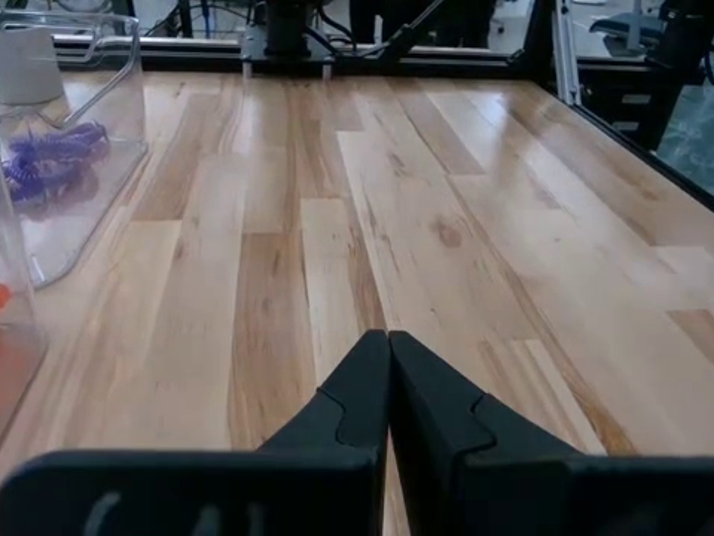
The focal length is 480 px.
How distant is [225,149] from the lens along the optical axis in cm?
46.4

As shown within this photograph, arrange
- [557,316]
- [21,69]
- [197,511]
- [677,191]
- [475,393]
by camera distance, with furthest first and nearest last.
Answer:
[21,69], [677,191], [557,316], [475,393], [197,511]

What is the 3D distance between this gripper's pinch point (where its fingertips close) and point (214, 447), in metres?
0.141

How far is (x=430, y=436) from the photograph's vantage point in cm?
7.2

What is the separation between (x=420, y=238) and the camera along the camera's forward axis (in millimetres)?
362

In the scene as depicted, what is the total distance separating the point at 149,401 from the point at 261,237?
15.0 cm

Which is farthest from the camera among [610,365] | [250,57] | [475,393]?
[250,57]

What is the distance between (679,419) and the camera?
0.245m

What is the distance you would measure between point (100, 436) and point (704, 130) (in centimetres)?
235.5

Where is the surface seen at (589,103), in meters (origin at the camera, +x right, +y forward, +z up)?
(0.360, 0.748, 0.255)

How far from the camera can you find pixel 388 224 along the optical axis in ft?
1.229

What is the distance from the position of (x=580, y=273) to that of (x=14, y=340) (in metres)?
0.354

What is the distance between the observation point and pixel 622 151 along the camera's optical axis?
52.9cm

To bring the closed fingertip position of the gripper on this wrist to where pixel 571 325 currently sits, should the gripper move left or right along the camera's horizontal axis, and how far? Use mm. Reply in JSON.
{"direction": "right", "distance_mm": 124}

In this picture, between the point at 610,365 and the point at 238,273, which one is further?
the point at 238,273

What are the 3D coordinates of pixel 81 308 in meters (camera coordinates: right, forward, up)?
(-0.161, 0.277, -0.024)

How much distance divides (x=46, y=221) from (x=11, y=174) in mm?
52

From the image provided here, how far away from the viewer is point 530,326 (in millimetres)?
293

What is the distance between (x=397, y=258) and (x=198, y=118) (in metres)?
0.313

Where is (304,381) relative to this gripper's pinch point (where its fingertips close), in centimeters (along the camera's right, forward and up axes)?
(-3.6, 13.7, -3.8)

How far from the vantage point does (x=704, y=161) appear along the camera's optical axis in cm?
195.3

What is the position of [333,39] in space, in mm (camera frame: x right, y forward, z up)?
(-34, 703, 333)

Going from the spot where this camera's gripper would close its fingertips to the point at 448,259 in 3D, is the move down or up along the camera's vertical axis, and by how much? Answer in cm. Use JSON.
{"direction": "up", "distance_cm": 2.6}

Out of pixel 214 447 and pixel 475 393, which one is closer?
pixel 475 393

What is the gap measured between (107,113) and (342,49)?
335 mm

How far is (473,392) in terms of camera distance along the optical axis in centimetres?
7.6

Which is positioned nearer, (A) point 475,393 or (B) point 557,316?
(A) point 475,393
